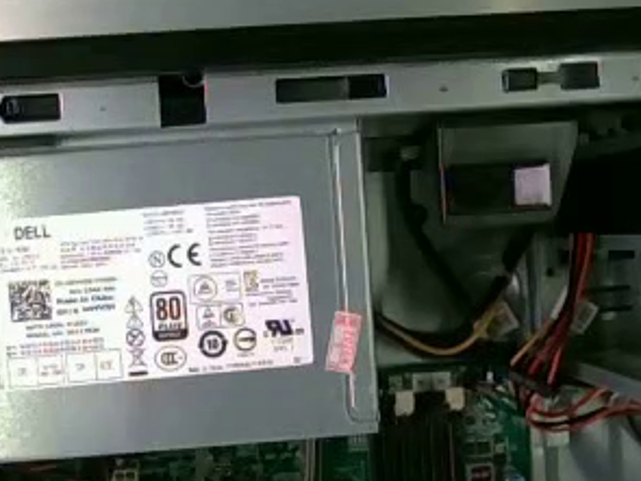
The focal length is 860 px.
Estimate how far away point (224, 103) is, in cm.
20.6
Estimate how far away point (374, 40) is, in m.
0.206
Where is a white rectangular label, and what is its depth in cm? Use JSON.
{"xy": [190, 288], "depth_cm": 21.6}
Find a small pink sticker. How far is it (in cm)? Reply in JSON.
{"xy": [344, 342], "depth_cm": 21.8}
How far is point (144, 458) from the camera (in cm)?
35.8
